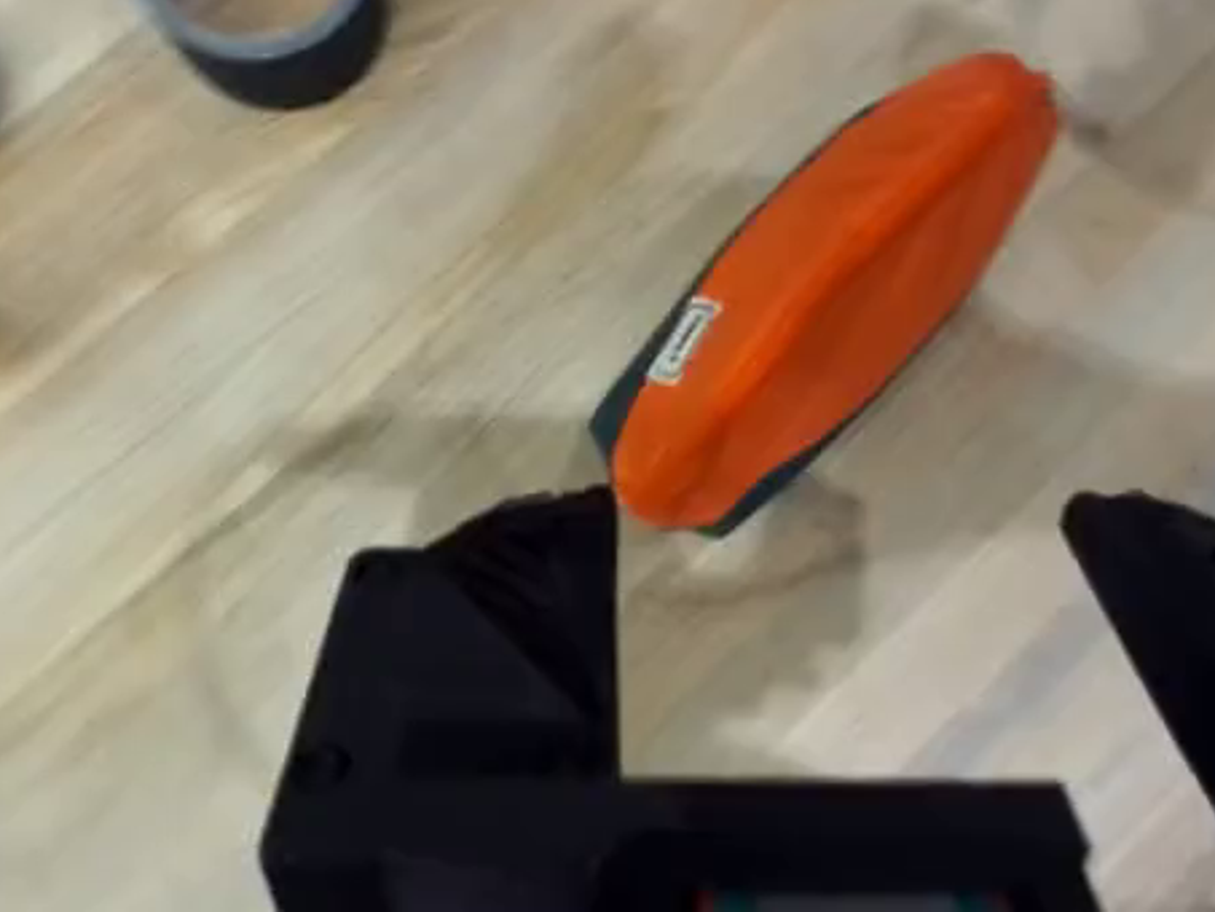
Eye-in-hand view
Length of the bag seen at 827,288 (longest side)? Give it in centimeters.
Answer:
22.4 centimeters
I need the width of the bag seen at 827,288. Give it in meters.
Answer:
0.089 meters
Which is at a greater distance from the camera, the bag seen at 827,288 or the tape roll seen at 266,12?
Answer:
the tape roll
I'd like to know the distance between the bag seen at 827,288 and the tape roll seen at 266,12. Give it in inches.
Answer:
10.7 inches
